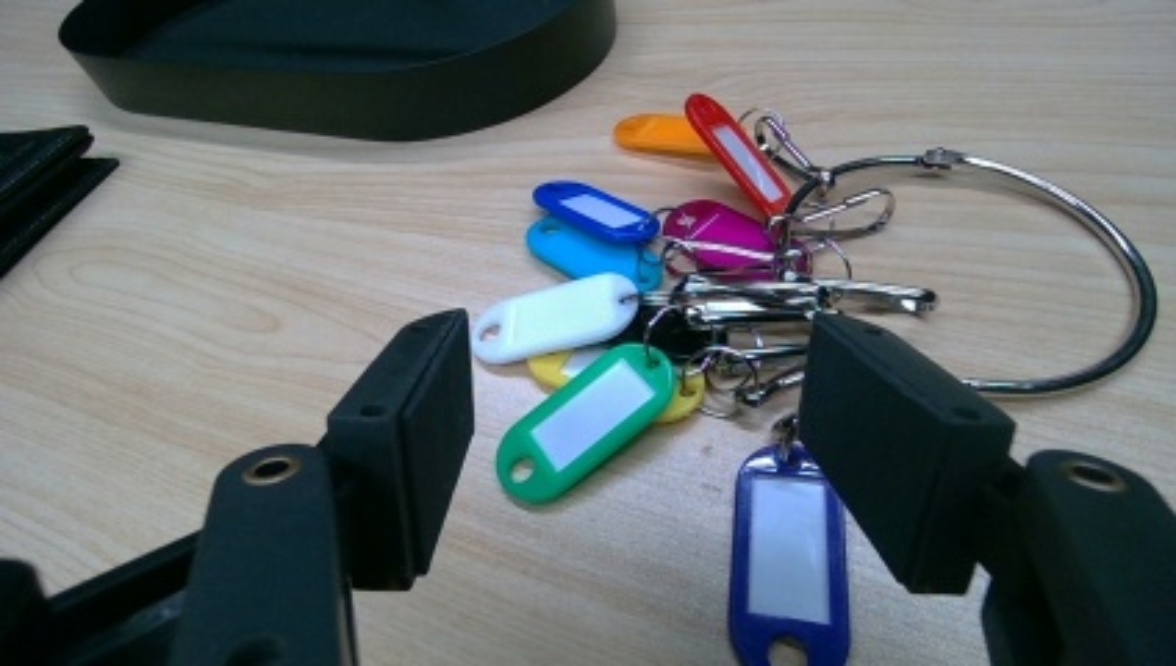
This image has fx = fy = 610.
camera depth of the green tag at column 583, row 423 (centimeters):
14
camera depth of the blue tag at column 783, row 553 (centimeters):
12
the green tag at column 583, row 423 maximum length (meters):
0.05
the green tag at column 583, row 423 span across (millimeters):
21
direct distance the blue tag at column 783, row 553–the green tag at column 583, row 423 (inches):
2
